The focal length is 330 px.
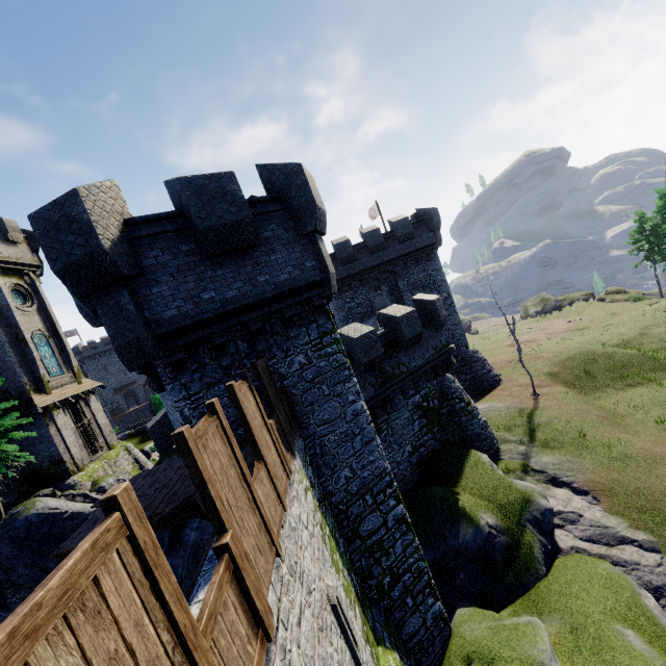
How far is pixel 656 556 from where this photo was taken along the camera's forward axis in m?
12.1

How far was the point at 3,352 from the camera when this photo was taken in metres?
23.5

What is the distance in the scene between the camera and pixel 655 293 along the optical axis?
71688 millimetres

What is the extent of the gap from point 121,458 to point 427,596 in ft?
92.9

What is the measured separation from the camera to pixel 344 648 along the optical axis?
18.6 ft

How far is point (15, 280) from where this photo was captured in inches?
1024

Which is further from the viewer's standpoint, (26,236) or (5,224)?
(26,236)

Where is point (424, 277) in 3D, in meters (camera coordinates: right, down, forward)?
(7.71, -4.72, 28.20)

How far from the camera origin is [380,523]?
1032 cm

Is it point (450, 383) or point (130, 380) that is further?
point (130, 380)

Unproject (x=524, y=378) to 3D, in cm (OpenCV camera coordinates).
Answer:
(1543, 364, 2677)

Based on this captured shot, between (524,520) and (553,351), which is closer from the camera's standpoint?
(524,520)

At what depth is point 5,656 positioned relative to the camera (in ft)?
4.20

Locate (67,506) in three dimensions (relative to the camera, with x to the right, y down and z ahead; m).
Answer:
(-16.42, 10.70, 20.56)

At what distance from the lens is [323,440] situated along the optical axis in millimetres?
9609

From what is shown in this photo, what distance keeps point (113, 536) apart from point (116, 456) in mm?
33349

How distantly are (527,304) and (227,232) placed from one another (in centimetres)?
8180

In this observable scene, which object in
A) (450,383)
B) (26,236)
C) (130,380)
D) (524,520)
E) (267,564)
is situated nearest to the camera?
(267,564)

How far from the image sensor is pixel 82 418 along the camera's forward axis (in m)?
27.7

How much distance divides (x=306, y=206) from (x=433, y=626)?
546 inches

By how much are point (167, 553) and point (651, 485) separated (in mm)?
18829

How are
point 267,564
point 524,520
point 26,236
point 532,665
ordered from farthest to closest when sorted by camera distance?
point 26,236, point 524,520, point 532,665, point 267,564

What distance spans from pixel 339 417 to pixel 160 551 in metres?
7.91
